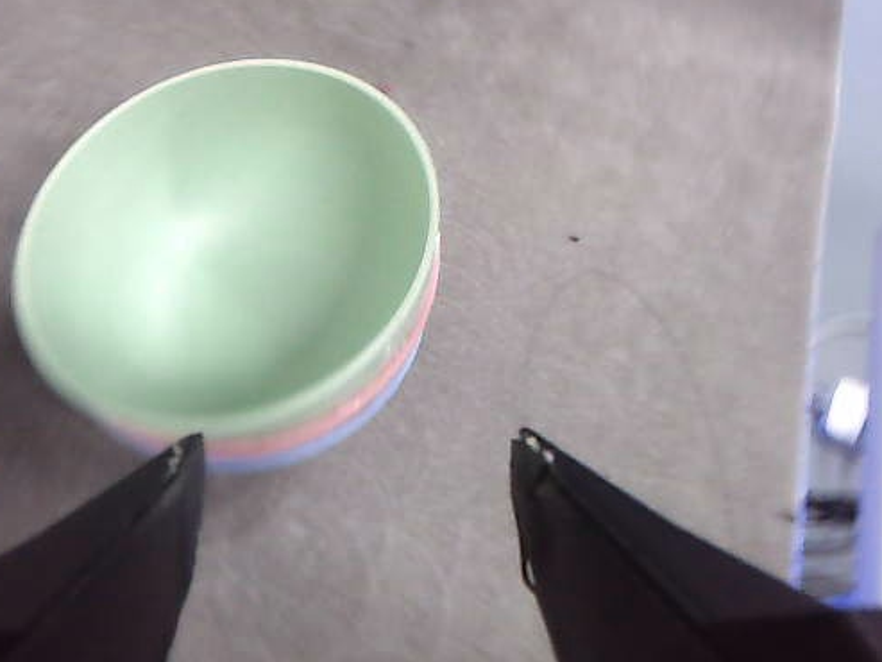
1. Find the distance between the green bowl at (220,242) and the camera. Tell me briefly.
359 mm.
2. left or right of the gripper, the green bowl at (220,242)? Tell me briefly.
Left, judging by the image.
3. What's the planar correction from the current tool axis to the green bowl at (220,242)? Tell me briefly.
Shift 62 mm left and 32 mm down.
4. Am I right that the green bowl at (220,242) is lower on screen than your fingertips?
No.
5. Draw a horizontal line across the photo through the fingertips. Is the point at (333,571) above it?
No.
